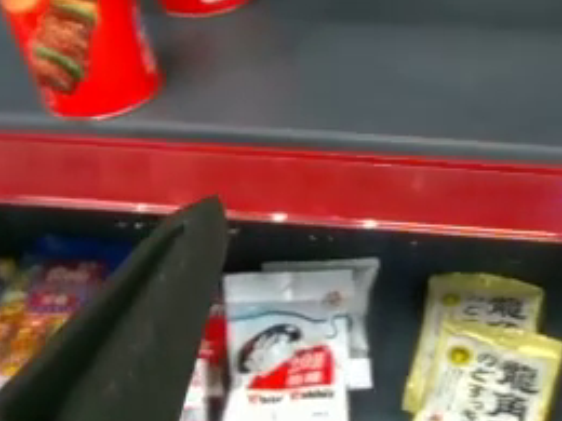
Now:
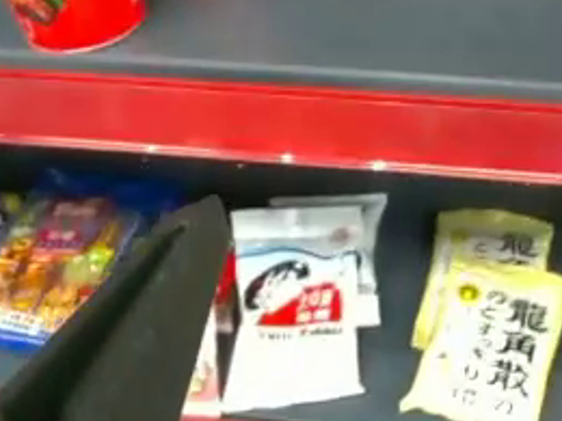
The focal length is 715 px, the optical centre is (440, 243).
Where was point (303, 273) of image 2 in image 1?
[295, 336]
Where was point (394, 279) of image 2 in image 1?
[385, 344]
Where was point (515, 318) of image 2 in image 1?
[506, 380]
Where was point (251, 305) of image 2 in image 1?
[243, 368]
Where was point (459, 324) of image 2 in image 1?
[450, 387]
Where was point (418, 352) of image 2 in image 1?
[409, 416]
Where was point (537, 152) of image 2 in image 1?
[526, 210]
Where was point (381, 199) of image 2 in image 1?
[373, 264]
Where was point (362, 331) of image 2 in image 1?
[353, 394]
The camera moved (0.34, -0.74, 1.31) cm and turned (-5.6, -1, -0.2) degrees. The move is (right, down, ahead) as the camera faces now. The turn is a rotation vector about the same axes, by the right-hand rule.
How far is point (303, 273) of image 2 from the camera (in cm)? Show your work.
Same point in image 1: (295, 336)
Lens distortion: small
Without the rotation = (295, 336) rotated by (5.6, 1, 0.2) degrees = (309, 265)
Disparity in y = 265 - 273 = -8 px, too small to triangulate
Depth by eye ≈ 75.8 cm
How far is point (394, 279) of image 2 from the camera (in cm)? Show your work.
Same point in image 1: (385, 344)
Lens distortion: small
Without the rotation = (385, 344) rotated by (5.6, 1, 0.2) degrees = (398, 273)
Disparity in y = 273 - 279 = -6 px, too small to triangulate
Depth by eye ≈ 81.5 cm
